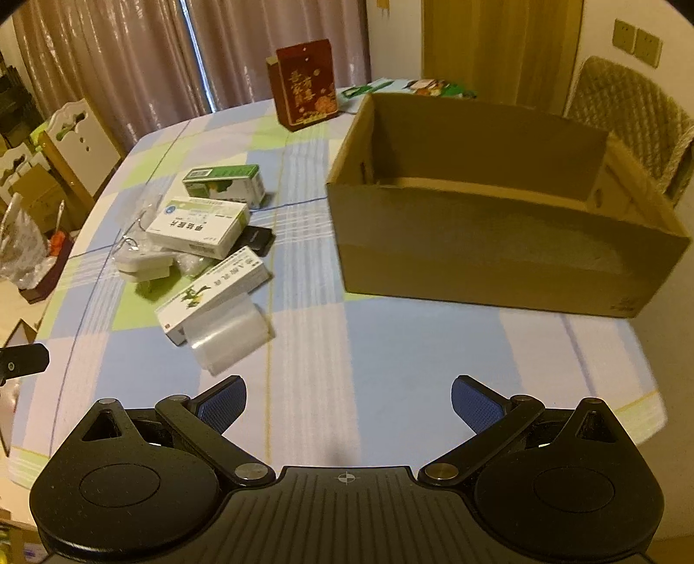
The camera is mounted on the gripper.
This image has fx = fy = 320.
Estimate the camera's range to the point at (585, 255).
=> 20.7 cm
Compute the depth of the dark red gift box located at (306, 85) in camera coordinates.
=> 47.4 cm
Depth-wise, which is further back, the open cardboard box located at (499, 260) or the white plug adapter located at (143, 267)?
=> the white plug adapter
